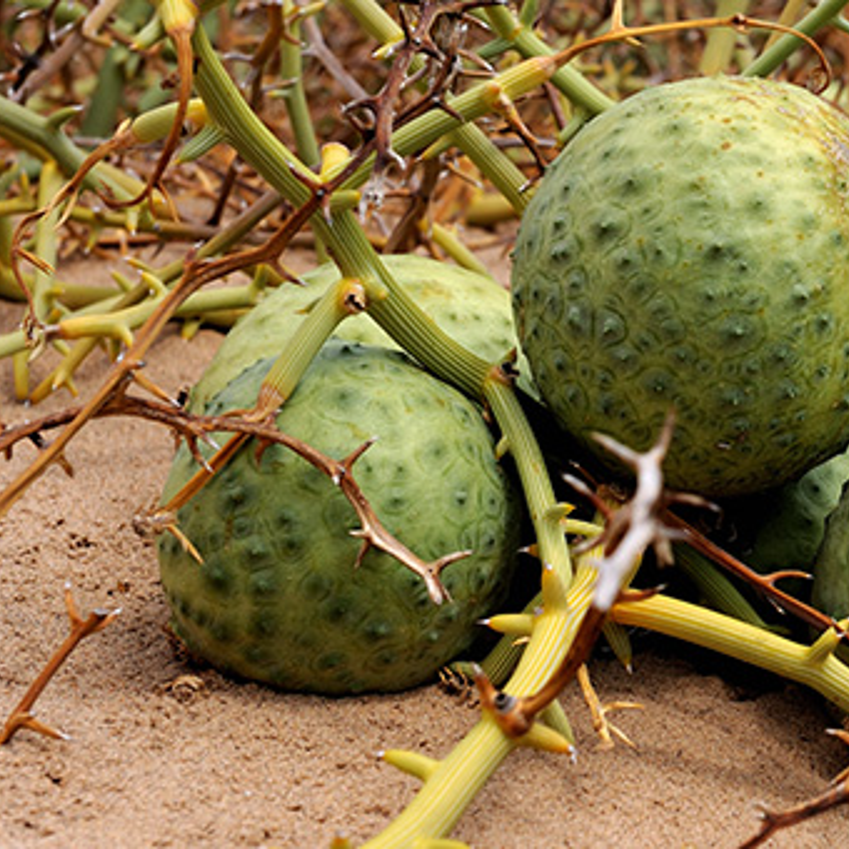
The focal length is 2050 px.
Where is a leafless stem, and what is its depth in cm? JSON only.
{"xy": [53, 667], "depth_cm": 71.6}
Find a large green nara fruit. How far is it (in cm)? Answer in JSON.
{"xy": [717, 278], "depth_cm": 73.5}
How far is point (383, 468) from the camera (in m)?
0.767
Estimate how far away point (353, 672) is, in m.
0.776
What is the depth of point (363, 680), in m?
0.782
